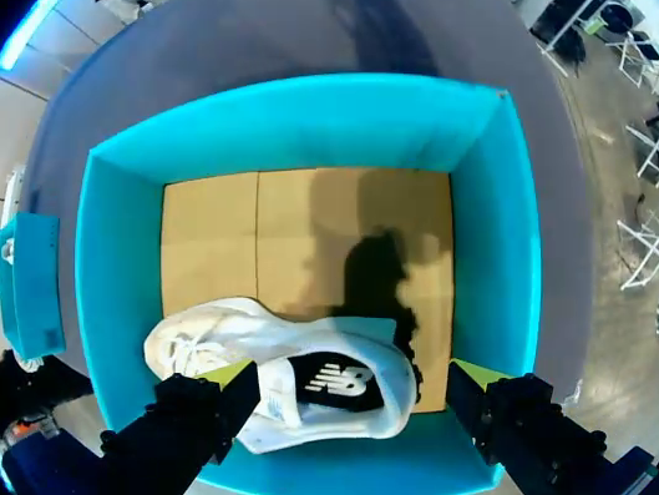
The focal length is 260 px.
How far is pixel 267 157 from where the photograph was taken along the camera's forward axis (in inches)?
9.98

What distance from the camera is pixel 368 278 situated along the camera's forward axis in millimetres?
267

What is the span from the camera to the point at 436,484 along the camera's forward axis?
0.126 m

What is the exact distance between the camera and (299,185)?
0.283 m

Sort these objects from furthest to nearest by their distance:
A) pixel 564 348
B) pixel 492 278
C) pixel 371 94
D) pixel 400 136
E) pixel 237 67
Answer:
pixel 237 67 → pixel 564 348 → pixel 400 136 → pixel 492 278 → pixel 371 94

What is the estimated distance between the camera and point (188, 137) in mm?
196

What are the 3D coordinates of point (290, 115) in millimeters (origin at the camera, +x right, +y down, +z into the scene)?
(-31, -99, 179)

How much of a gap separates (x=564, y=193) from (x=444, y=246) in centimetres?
20.8

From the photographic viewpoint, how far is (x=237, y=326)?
226 mm

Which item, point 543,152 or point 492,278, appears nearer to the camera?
point 492,278

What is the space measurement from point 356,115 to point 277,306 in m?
0.203

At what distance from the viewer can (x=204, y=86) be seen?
316 millimetres

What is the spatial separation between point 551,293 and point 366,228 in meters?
0.251

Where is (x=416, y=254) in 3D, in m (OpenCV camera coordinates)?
(0.090, 0.007, 0.263)

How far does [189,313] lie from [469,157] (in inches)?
12.27

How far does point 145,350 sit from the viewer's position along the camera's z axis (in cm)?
22.5

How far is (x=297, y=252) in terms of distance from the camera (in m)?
0.278

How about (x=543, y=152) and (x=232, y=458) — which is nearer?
(x=232, y=458)

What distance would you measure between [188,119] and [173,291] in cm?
21.7

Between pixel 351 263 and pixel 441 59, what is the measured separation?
0.312m

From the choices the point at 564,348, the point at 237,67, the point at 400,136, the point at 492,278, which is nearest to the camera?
the point at 492,278

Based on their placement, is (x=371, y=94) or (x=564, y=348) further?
(x=564, y=348)

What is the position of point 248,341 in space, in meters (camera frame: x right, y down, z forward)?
(-0.064, 0.071, 0.190)
